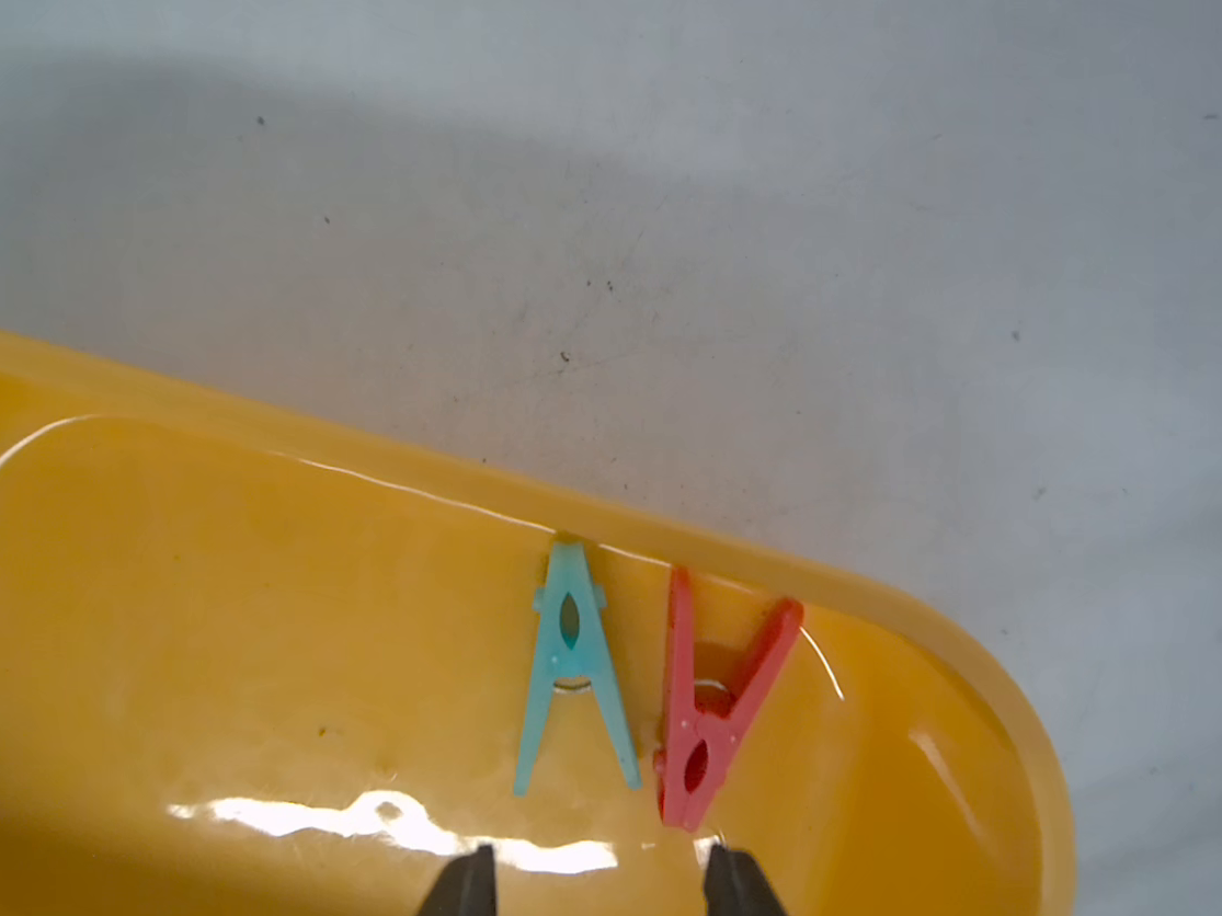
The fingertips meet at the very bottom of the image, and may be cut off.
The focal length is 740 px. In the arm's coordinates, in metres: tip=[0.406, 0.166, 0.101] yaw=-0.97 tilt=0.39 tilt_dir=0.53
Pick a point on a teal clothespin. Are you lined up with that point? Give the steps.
Teal clothespin: at (580, 672)
Where the gripper would land: (602, 684)
Offset right in the picture ≈ -0.004 m
Offset up in the picture ≈ 0.003 m
Picture right, in the arm's axes = (cos(yaw), sin(yaw)) = (cos(-0.97), sin(-0.97)) = (0.565, -0.825)
Picture up, in the arm's axes = (-sin(yaw), cos(yaw)) = (0.825, 0.565)
Move = offset right × picture right + offset up × picture up = -0.004 × (0.565, -0.825) + 0.003 × (0.825, 0.565) = (0.000, 0.005) m
New position = tip + move = (0.406, 0.166) + (0.000, 0.005) = (0.406, 0.171) m
Length of the move = √(0.000² + 0.005²) = 0.005 m
Lined up (within 0.02 m)? 0.005 < 0.02, so yes
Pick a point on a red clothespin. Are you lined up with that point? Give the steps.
Red clothespin: at (714, 717)
Where the gripper would land: (602, 684)
Offset right in the picture ≈ 0.025 m
Offset up in the picture ≈ -0.005 m
Picture right, in the arm's axes = (cos(yaw), sin(yaw)) = (cos(-0.97), sin(-0.97)) = (0.565, -0.825)
Picture up, in the arm's axes = (-sin(yaw), cos(yaw)) = (0.825, 0.565)
Move = offset right × picture right + offset up × picture up = 0.025 × (0.565, -0.825) + (-0.005) × (0.825, 0.565) = (0.010, -0.023) m
New position = tip + move = (0.406, 0.166) + (0.010, -0.023) = (0.416, 0.143) m
Length of the move = √(0.010² + (-0.023)²) = 0.025 m
Lined up (within 0.02 m)? 0.025 ≥ 0.02, so no
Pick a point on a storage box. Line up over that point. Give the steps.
Storage box: at (146, 672)
Where the gripper would land: (602, 684)
Offset right in the picture ≈ -0.107 m
Offset up in the picture ≈ 0.002 m
Picture right, in the arm's axes = (cos(yaw), sin(yaw)) = (cos(-0.97), sin(-0.97)) = (0.565, -0.825)
Picture up, in the arm's axes = (-sin(yaw), cos(yaw)) = (0.825, 0.565)
Move = offset right × picture right + offset up × picture up = -0.107 × (0.565, -0.825) + 0.002 × (0.825, 0.565) = (-0.059, 0.089) m
New position = tip + move = (0.406, 0.166) + (-0.059, 0.089) = (0.347, 0.255) m
Length of the move = √((-0.059)² + 0.089²) = 0.107 m
Already lined up (within 0.02 m)? 0.107 ≥ 0.02, so no
